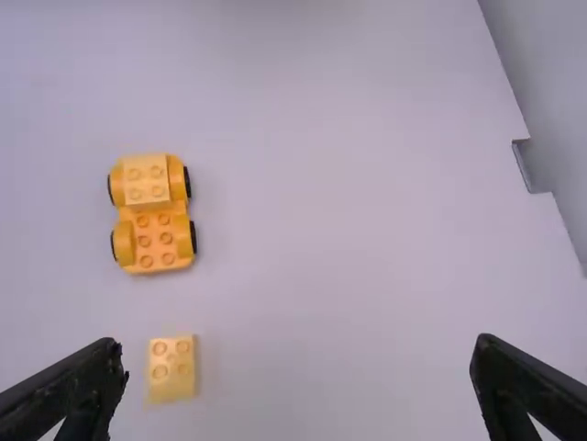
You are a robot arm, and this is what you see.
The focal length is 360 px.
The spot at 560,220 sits 38.4 centimeters from the camera.
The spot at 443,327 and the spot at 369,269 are 8.5 centimeters apart.
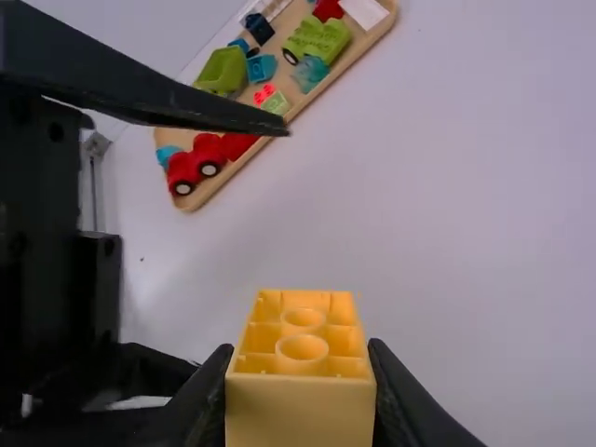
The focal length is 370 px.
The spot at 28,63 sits 9.4 centimeters from the camera.
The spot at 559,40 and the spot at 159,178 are 53.0 centimeters apart.
